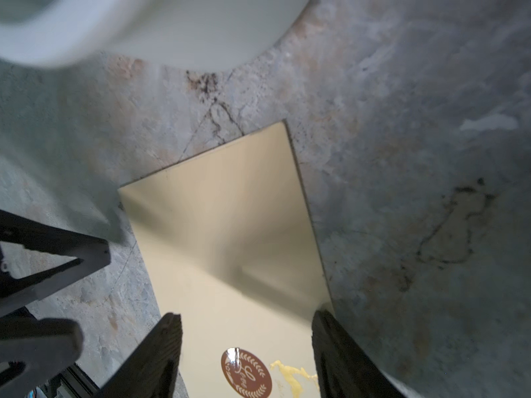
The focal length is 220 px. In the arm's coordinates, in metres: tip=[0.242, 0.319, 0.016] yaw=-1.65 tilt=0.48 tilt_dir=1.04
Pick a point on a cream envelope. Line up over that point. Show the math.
Cream envelope: at (217, 212)
Going straight down, the gripper lands at: (256, 302)
Offset right in the picture ≈ -0.020 m
Offset up in the picture ≈ 0.040 m
Picture right, in the arm's axes = (cos(yaw), sin(yaw)) = (cos(-1.65), sin(-1.65)) = (-0.079, -0.997)
Picture up, in the arm's axes = (-sin(yaw), cos(yaw)) = (0.997, -0.079)
Move = offset right × picture right + offset up × picture up = -0.020 × (-0.079, -0.997) + 0.040 × (0.997, -0.079) = (0.041, 0.017) m
Target = tip + move = (0.242, 0.319) + (0.041, 0.017) = (0.283, 0.336) m
Distance to move = √(0.041² + 0.017²) = 0.044 m
Lined up already (within 0.02 m)? 0.044 ≥ 0.02, so no
